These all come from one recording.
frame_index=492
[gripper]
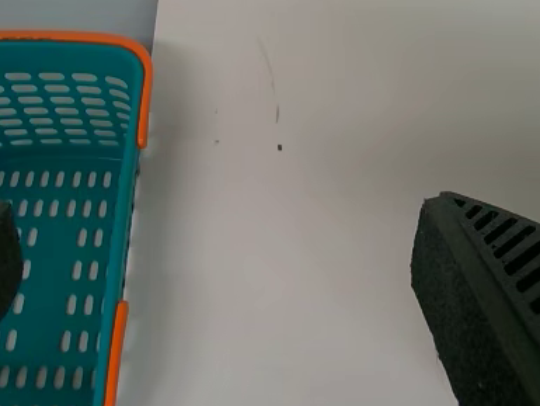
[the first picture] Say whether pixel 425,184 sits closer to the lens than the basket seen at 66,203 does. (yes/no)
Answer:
yes
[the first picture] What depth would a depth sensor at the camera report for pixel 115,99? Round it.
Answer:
55cm
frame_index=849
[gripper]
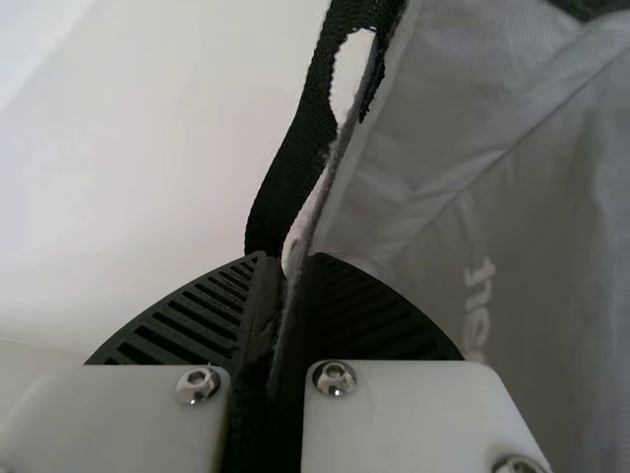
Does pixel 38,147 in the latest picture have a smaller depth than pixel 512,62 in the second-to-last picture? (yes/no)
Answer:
yes
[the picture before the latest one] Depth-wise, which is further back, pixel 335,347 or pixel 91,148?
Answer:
pixel 91,148
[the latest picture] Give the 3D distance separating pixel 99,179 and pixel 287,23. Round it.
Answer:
26cm
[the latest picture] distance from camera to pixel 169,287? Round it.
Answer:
58cm
